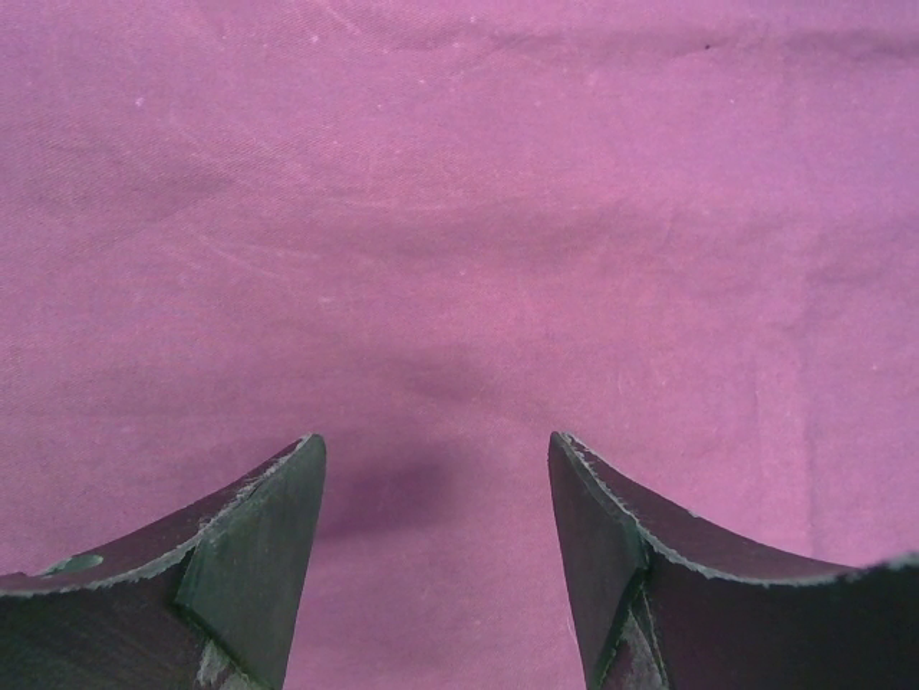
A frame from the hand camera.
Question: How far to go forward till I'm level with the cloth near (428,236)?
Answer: I'd say 7.2 cm.

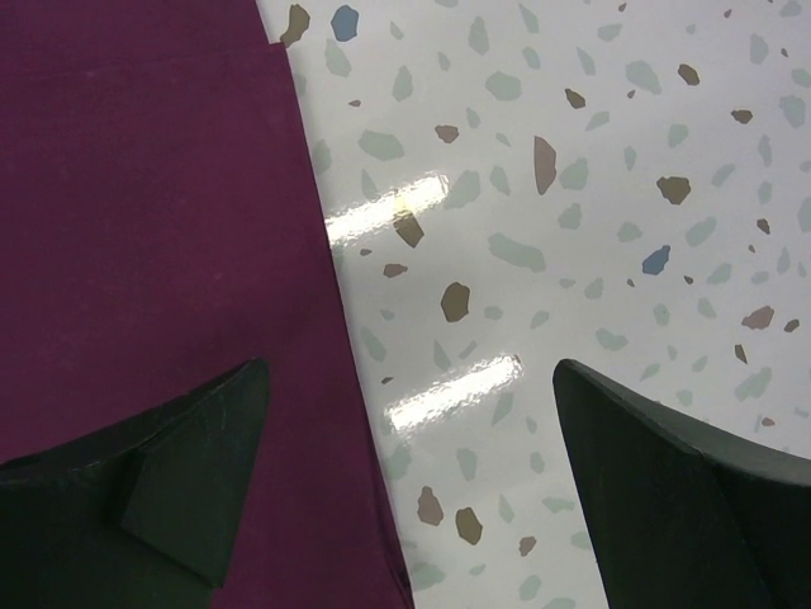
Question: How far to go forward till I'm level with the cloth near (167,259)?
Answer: I'd say 7.0 cm.

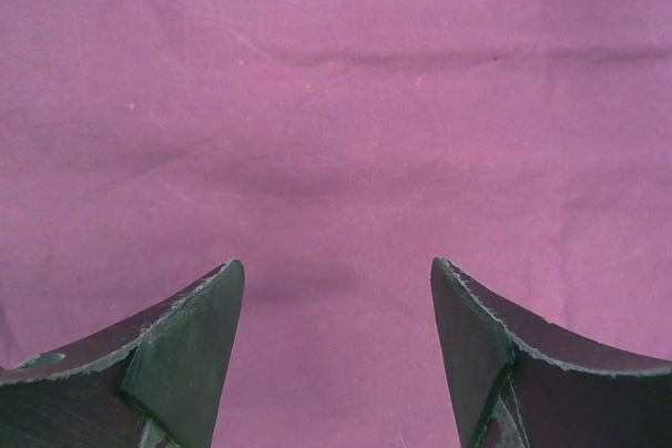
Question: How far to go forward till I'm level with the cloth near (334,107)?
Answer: I'd say 10.6 cm.

